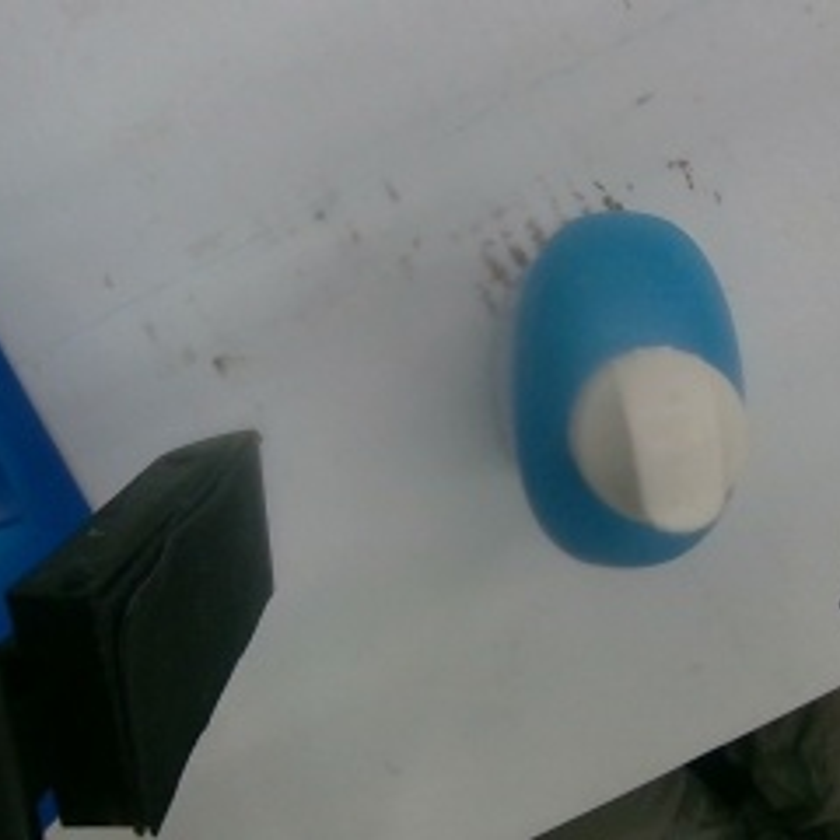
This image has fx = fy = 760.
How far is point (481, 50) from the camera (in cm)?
31.5
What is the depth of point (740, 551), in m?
0.339
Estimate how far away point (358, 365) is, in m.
0.326
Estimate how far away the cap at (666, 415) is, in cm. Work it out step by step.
True span ≈ 3.3 cm
Edge pixels: (623, 514), (694, 354)
Span in the image = √((694 − 623)² + (514 − 354)²) = 175 px
Distance = focal length × true span ÷ span in the image = 760 × 3.3 ÷ 175 = 14.3 cm
